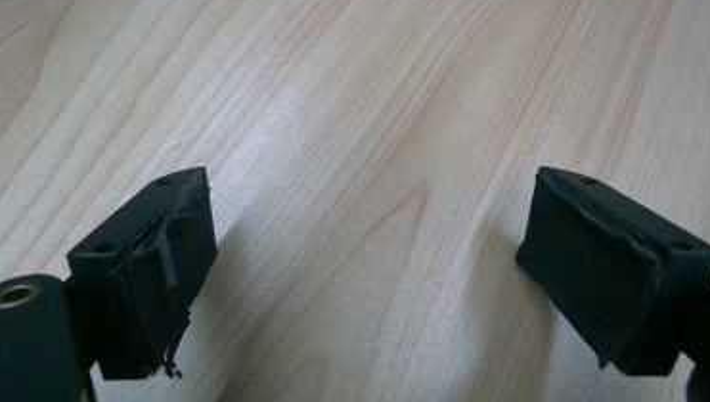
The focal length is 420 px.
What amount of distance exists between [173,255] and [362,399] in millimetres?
50

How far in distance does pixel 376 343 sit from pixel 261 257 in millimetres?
34

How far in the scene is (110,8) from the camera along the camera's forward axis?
0.439 ft

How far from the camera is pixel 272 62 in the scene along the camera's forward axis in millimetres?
126

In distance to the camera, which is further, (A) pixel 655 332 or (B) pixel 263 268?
(B) pixel 263 268

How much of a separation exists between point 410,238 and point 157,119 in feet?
0.255

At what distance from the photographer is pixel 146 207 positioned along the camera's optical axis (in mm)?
72

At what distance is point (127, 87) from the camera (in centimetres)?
12.1

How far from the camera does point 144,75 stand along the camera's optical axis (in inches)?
4.83

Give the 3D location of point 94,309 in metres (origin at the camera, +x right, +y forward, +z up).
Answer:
(-0.039, 0.061, -0.016)

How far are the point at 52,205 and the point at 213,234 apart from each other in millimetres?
45

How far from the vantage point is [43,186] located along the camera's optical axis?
4.18 inches

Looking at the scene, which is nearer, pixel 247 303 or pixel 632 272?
pixel 632 272

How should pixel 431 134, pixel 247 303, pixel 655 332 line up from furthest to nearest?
pixel 431 134 > pixel 247 303 > pixel 655 332

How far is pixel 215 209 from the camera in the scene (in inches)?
4.15

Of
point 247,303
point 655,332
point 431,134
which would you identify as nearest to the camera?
point 655,332

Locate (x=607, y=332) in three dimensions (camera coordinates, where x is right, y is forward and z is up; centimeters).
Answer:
(4.1, 6.8, -2.1)

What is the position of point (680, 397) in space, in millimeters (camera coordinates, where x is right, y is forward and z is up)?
(70, 90, -42)

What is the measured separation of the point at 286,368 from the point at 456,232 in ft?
0.171

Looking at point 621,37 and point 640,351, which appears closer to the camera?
point 640,351

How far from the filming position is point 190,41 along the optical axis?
129 millimetres

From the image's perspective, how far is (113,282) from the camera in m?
0.059

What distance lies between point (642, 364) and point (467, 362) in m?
0.036
